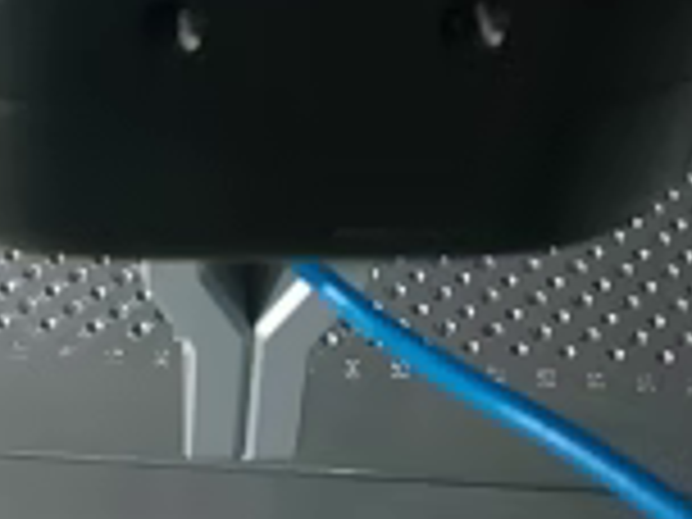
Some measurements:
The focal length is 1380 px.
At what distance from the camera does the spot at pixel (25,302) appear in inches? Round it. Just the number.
23
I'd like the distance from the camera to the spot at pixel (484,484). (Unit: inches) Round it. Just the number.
22
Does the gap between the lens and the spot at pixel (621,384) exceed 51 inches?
no
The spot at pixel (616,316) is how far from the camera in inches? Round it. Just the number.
24
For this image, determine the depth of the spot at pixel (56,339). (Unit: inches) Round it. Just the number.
22
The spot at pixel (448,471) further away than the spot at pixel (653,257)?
no
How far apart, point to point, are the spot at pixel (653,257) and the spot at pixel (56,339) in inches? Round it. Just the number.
11
